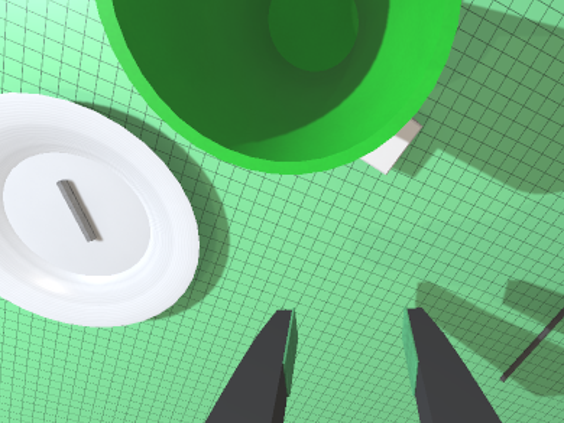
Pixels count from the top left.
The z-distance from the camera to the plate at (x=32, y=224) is 23 cm.
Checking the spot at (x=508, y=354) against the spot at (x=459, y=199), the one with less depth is the spot at (x=459, y=199).
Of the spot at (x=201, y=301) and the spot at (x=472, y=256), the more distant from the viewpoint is the spot at (x=201, y=301).
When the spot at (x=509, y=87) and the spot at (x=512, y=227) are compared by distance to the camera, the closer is the spot at (x=509, y=87).
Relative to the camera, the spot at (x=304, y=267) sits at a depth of 22 cm.
